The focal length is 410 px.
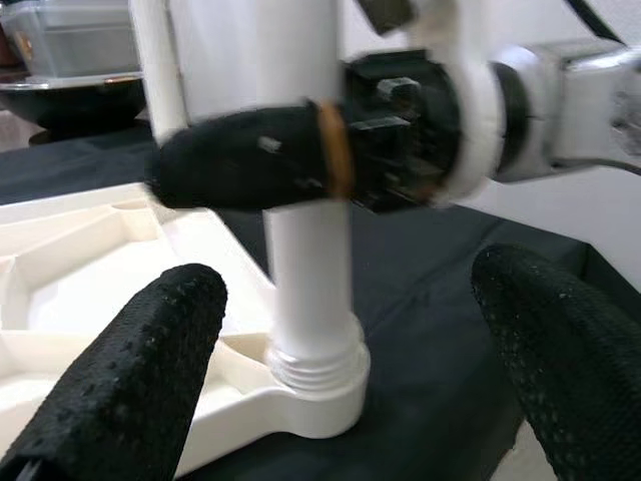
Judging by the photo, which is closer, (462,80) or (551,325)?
(551,325)

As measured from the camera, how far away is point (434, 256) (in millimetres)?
397

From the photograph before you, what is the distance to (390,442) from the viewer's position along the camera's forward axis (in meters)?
0.21

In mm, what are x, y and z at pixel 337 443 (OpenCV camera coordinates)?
(5, 109, 211)

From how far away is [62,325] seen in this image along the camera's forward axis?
287mm

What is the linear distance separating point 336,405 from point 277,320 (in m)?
0.05

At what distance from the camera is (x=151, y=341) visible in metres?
0.06

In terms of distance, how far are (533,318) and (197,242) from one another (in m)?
0.36

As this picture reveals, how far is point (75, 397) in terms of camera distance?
0.06m

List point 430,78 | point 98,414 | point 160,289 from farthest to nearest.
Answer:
point 430,78, point 160,289, point 98,414

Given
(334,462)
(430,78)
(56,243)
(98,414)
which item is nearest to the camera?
(98,414)

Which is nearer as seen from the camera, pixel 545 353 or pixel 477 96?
pixel 545 353

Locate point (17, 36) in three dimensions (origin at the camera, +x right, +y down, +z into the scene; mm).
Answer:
(-649, -421, 828)

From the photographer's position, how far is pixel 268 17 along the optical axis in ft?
0.46

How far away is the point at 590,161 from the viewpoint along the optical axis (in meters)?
0.17

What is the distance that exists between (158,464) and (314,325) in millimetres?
140

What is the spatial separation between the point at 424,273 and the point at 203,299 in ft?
1.01

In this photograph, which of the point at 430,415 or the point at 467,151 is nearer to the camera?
the point at 467,151

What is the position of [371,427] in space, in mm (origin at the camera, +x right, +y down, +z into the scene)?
(24, 105, 221)

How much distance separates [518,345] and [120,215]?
40.0 centimetres

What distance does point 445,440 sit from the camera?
227 millimetres

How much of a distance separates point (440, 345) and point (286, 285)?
0.14 meters

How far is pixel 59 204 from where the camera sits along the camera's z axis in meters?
0.38
